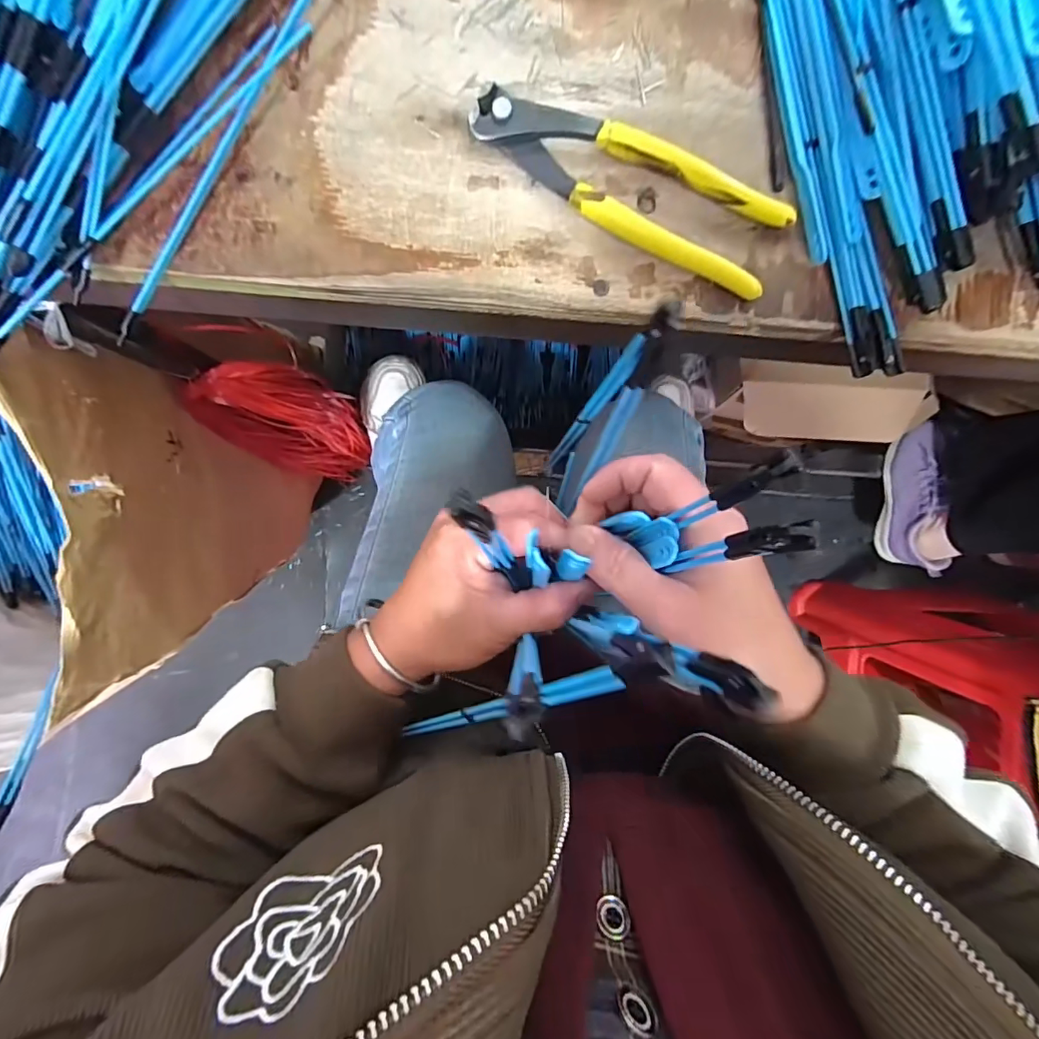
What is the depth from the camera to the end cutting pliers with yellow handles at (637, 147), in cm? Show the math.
Opposite edges: (493, 84), (783, 228)
Real size across the line of sight ≈ 16.1 cm
Size in pixels = sqrt((783 - 493)^2 + (228 - 84)^2) = 324 px
Focal length ≈ 490 px
Distance = focal length * real size / size in pixels = 490 * 16.1 / 324 = 24.3 cm
